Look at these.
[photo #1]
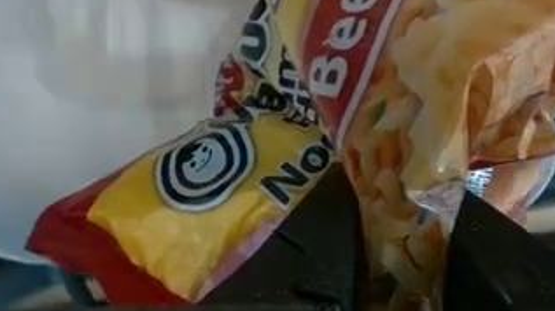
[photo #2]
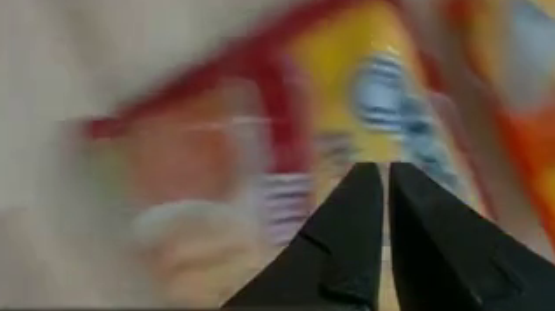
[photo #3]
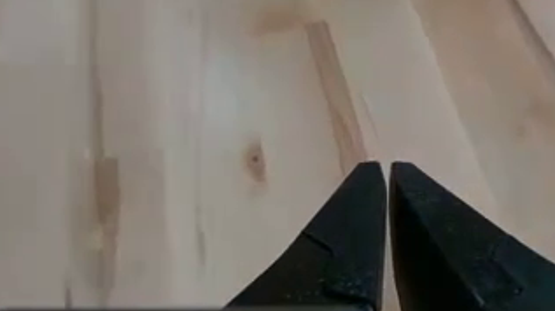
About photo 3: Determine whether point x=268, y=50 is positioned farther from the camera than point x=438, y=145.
Yes
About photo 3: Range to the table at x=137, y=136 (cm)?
26.9
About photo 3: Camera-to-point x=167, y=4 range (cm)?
30.5
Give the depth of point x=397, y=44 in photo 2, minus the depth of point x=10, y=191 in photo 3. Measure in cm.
-9.2
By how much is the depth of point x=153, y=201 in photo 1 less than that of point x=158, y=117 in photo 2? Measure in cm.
5.5
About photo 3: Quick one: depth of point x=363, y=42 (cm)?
27.0
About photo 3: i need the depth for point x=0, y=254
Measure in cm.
25.4
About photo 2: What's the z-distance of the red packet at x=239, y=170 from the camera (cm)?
17.8
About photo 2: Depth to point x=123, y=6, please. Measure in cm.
20.2
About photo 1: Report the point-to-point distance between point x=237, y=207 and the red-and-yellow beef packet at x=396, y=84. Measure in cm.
5.0
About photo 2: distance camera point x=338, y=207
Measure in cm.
8.6
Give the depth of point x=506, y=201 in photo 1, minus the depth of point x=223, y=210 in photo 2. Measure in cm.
-7.0
